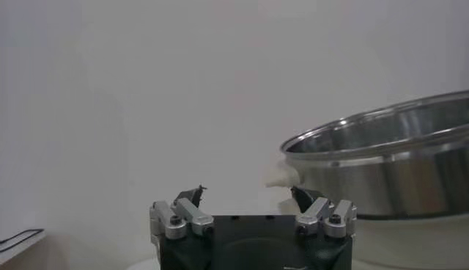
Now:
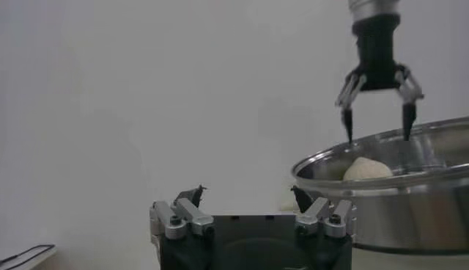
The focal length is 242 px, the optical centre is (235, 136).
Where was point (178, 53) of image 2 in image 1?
[165, 32]
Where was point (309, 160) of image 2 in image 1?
[298, 138]
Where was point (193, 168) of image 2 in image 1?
[182, 150]
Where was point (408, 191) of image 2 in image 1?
[393, 159]
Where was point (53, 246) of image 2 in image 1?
[42, 230]
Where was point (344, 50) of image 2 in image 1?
[334, 30]
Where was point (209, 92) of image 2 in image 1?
[197, 72]
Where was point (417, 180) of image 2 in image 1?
[401, 147]
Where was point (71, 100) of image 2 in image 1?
[54, 82]
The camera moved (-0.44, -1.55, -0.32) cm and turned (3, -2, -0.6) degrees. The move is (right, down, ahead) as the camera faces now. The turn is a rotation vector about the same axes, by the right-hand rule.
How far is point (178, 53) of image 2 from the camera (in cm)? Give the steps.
Match in image 1: (165, 32)
Lens distortion: small
Corrected for the turn = (165, 32) rotated by (-3, 2, 0.6) degrees = (176, 47)
Shift in y = 47 - 53 = -6 px, too small to triangulate
Depth by eye ≈ 61.3 cm
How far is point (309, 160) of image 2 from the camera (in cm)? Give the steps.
Match in image 1: (298, 138)
Lens distortion: small
Corrected for the turn = (298, 138) rotated by (-3, 2, 0.6) degrees = (307, 151)
Shift in y = 151 - 160 = -9 px, too small to triangulate
Depth by eye ≈ 41.8 cm
